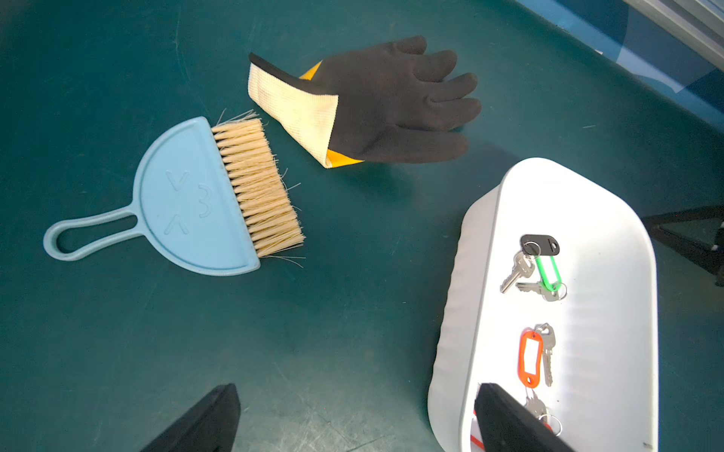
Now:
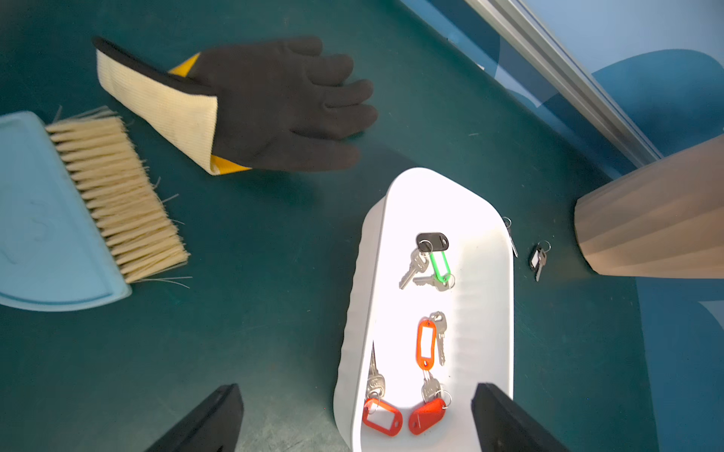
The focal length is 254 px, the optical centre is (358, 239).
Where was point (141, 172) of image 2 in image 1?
[272, 164]
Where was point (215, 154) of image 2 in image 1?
[330, 148]
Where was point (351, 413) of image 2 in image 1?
[459, 414]
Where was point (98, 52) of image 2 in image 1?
[252, 66]
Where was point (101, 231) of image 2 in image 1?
[242, 212]
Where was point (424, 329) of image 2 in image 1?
[528, 341]
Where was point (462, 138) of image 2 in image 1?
[575, 131]
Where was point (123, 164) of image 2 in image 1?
[261, 157]
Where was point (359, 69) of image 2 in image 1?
[461, 64]
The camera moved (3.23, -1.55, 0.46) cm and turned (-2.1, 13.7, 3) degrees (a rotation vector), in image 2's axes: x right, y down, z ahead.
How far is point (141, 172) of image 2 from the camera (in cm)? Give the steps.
Match in image 1: (272, 164)
Lens distortion: small
With the camera's turn undone = (272, 164) rotated by (2.1, -13.7, -3) degrees = (190, 151)
Shift in x = 190 - 141 = 49 px
Pixels from centre = 190 - 358 = -168 px
Depth = (focal length × move right - pixels from centre × move ahead) / shift = (254 × 3.23 - (-168) × 0.46) / 49 = (820.42 - (-77.28)) / 49 = 897.7 / 49 = 18.3 cm
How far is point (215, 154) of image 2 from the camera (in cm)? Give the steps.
Match in image 1: (330, 148)
Lens distortion: small
With the camera's turn undone = (330, 148) rotated by (2.1, -13.7, -3) degrees = (259, 135)
Shift in x = 259 - 215 = 44 px
Pixels from centre = 259 - 358 = -99 px
Depth = (focal length × move right - pixels from centre × move ahead) / shift = (254 × 3.23 - (-99) × 0.46) / 44 = (820.42 - (-45.54)) / 44 = 865.96 / 44 = 19.7 cm
